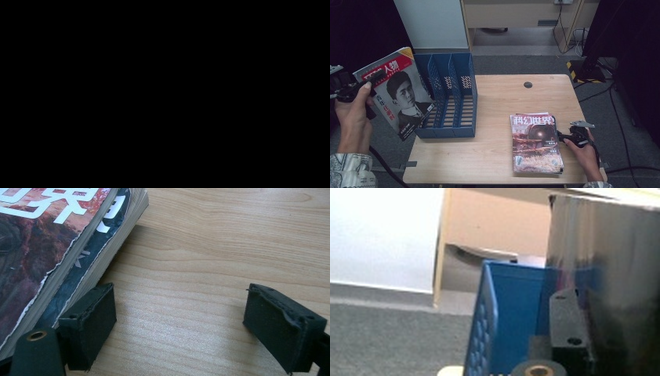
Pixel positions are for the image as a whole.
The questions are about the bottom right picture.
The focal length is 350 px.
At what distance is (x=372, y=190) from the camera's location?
144.6cm

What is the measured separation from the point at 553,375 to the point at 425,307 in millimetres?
1678

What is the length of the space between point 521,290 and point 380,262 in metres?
1.39

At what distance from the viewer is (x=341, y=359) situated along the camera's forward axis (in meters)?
1.36

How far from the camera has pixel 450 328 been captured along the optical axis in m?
1.61

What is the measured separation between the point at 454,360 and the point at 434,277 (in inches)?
16.98

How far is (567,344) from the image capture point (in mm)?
83

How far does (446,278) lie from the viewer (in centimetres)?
196.7

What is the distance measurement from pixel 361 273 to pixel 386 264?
0.12 meters

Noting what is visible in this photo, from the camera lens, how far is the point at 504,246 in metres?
1.66

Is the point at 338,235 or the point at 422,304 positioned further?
the point at 422,304

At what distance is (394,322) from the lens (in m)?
1.59

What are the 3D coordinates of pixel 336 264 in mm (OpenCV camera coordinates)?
(-656, -72, 1600)

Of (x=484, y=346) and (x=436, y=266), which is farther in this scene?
(x=436, y=266)

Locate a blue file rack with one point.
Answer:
(504, 322)

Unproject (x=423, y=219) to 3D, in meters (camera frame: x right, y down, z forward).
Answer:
(-0.288, -0.259, 1.528)

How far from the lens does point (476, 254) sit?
2.21m

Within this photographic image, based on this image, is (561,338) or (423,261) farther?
(423,261)
